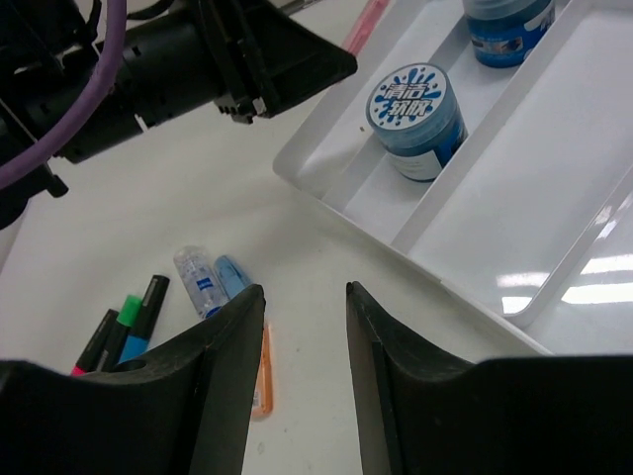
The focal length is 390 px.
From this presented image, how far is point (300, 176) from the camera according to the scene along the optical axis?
1.354 ft

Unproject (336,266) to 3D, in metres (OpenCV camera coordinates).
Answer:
(0.016, 0.023, 0.350)

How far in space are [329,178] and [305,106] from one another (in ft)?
0.39

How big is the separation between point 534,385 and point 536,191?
0.954ft

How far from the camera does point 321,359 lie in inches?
12.65

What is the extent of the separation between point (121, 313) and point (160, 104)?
1.010 ft

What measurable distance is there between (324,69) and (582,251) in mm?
209

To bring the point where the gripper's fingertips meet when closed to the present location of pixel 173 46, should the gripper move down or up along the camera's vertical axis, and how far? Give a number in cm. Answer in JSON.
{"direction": "up", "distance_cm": 13.2}

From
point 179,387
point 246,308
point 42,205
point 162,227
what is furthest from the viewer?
point 42,205

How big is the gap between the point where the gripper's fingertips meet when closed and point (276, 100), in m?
0.15

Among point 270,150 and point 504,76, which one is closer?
point 504,76

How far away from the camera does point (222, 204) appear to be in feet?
1.52

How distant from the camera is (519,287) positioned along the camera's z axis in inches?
10.37

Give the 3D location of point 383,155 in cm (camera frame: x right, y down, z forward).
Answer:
(6.0, -7.9, 36.4)

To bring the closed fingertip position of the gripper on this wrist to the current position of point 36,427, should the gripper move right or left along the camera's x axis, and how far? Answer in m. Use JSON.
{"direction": "left", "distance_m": 0.021}

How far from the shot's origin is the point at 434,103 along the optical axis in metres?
0.27

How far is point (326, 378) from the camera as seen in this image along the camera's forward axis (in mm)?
313

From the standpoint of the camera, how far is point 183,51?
0.23 m

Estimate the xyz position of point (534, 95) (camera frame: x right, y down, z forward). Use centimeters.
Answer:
(17.4, -11.7, 31.2)

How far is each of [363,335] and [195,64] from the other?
0.677 feet

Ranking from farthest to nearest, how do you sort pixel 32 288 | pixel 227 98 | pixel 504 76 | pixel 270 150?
pixel 32 288 → pixel 270 150 → pixel 504 76 → pixel 227 98

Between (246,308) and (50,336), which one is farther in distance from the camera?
(50,336)

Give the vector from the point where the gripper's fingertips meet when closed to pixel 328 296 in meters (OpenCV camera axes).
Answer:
(0.014, 0.029, 0.192)

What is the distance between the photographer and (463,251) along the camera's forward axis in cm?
29.3

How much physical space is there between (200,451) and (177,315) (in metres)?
0.38

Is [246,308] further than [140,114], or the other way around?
[140,114]

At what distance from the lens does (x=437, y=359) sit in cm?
7.5
